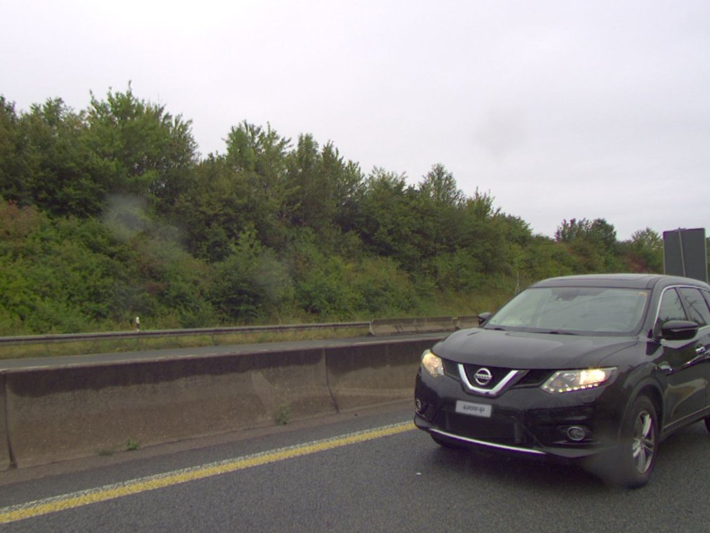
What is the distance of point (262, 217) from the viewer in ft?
133

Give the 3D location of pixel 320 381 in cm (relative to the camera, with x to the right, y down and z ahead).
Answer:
(-43, 138, 791)

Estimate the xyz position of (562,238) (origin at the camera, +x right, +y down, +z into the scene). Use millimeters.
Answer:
(25668, -3286, 84857)

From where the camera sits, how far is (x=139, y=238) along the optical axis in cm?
3180

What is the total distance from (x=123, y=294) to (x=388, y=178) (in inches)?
1168

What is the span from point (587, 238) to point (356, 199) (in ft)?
142

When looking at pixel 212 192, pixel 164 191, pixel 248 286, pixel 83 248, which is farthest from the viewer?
pixel 164 191

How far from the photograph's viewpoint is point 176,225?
38.5 metres

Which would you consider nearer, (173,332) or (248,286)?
(173,332)

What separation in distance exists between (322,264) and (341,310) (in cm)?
476

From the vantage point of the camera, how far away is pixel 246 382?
704 cm

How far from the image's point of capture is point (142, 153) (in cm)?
3581

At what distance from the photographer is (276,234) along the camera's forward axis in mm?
44092

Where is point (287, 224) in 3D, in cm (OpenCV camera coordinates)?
(-505, -298, 4677)

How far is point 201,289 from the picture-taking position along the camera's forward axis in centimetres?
3320

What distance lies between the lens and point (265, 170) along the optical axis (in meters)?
43.9

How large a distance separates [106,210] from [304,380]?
29.1 meters

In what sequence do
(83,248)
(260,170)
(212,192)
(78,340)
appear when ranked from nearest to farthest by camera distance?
(78,340) < (83,248) < (212,192) < (260,170)

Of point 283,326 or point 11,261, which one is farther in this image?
point 283,326

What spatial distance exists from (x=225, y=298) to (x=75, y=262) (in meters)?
8.33

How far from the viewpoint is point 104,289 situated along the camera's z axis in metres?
28.4

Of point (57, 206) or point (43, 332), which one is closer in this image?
point (43, 332)

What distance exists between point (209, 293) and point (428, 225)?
27781 mm
